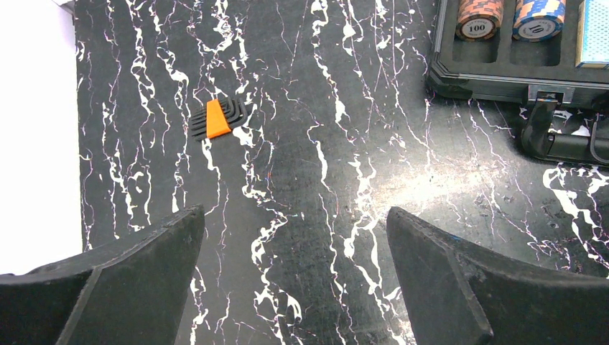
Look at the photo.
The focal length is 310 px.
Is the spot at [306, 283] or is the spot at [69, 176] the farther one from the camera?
The spot at [69, 176]
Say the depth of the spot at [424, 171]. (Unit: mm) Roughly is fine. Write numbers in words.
Three hundred forty-one millimetres
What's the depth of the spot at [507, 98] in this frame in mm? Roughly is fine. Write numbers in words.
Three hundred nineteen millimetres
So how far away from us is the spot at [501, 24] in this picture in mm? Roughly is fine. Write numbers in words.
Three hundred two millimetres
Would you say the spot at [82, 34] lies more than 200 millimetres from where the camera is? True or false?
True
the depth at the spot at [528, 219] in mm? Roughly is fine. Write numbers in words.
Three hundred eight millimetres
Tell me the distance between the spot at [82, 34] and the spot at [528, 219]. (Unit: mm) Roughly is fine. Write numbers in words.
Six hundred eighty millimetres
